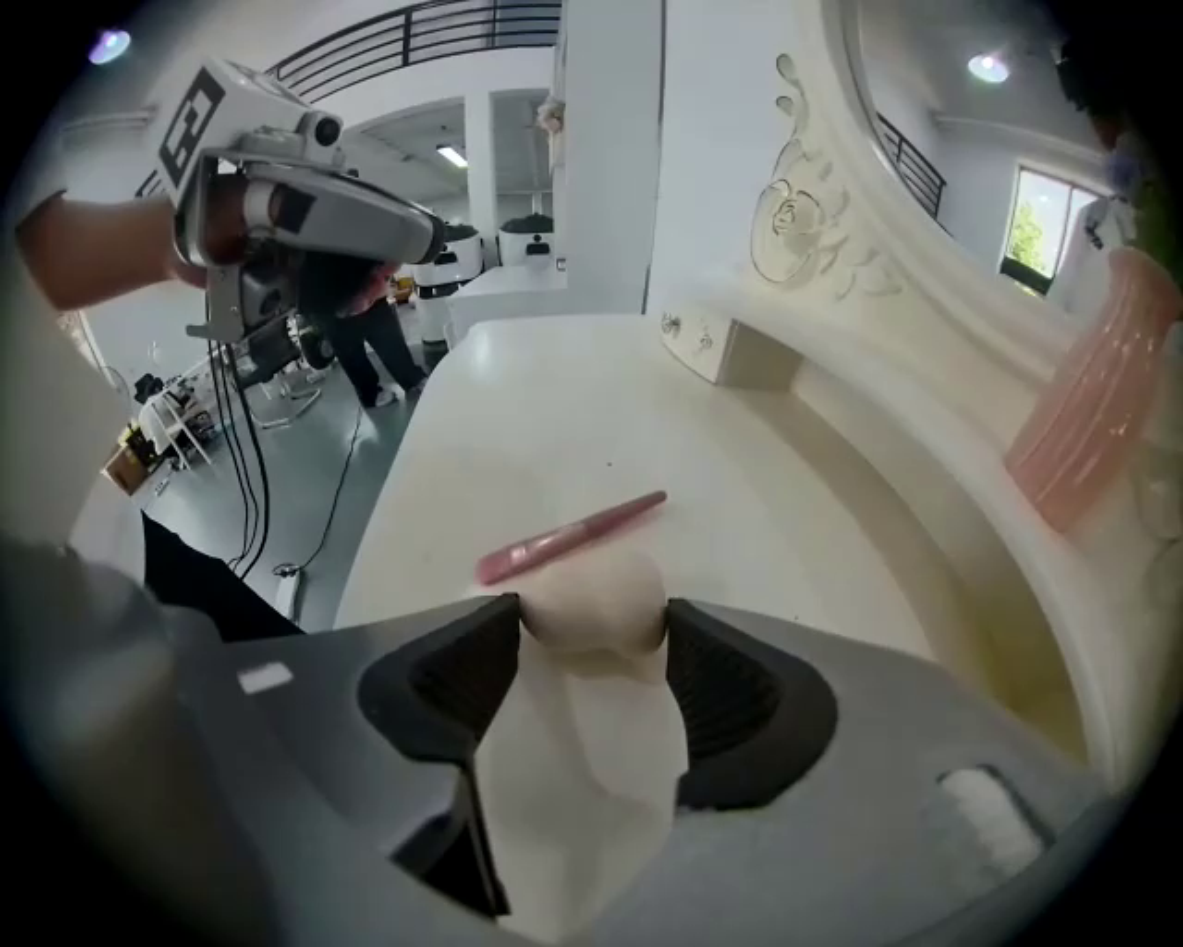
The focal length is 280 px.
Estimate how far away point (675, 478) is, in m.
0.18
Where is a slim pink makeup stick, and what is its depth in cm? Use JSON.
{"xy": [570, 539], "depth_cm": 14.1}
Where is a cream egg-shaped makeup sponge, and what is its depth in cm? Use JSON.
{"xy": [592, 602], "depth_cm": 8.9}
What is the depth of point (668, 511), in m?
0.16
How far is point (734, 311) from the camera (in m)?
0.22
